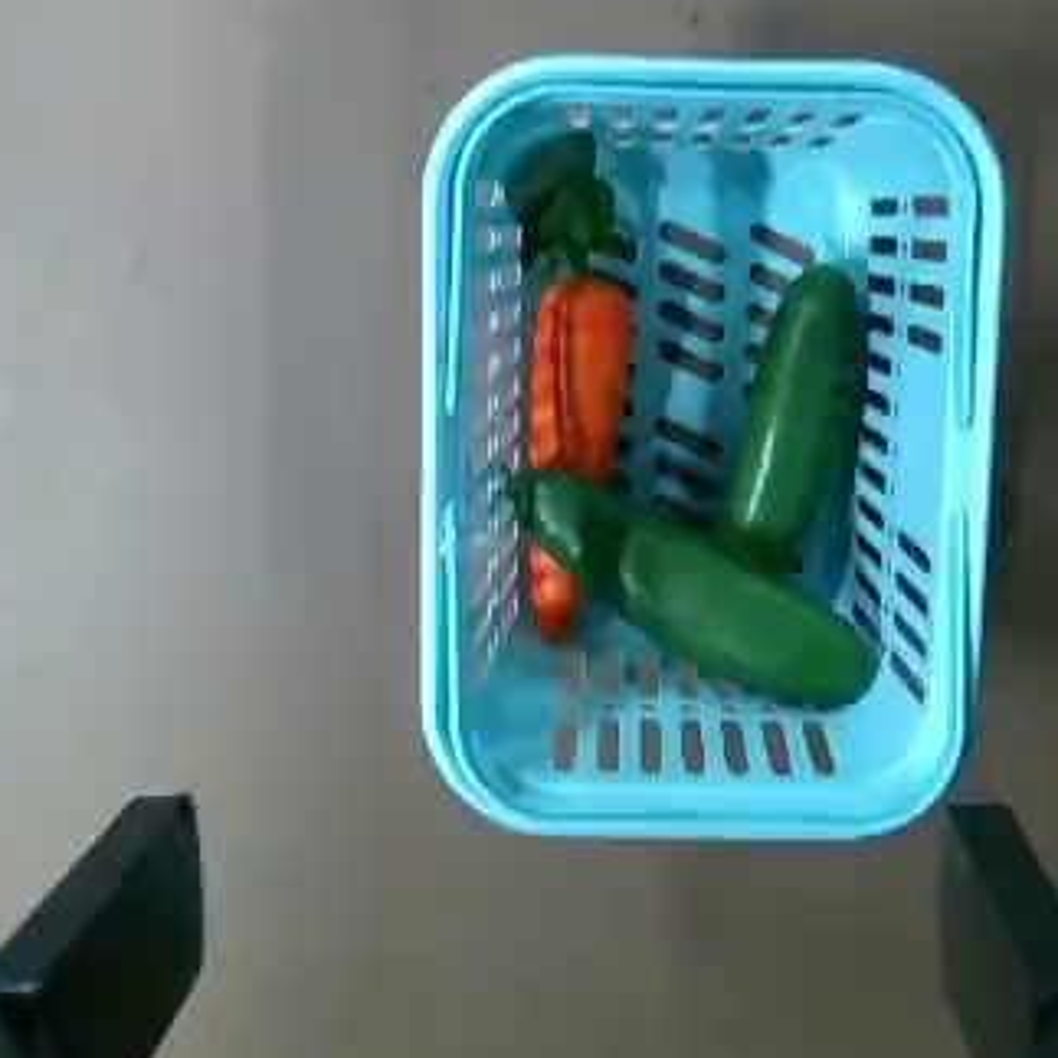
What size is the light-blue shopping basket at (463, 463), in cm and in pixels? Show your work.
True span ≈ 27.3 cm
Opposite edges: (712, 840), (718, 60)
Span in the image = √((718 - 712)² + (840 - 60)²) = 780 px
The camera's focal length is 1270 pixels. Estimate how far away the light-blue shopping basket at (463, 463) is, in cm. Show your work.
Distance from the camera = focal length × true span / span in the image = 1270 × 27.3 / 780 = 44.5 cm
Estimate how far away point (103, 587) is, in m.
0.60
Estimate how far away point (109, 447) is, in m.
0.59
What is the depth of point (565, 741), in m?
0.50
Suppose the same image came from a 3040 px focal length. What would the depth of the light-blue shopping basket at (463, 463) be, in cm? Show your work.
Distance from the camera = focal length × true span / span in the image = 3040 × 27.3 / 780 = 106.4 cm
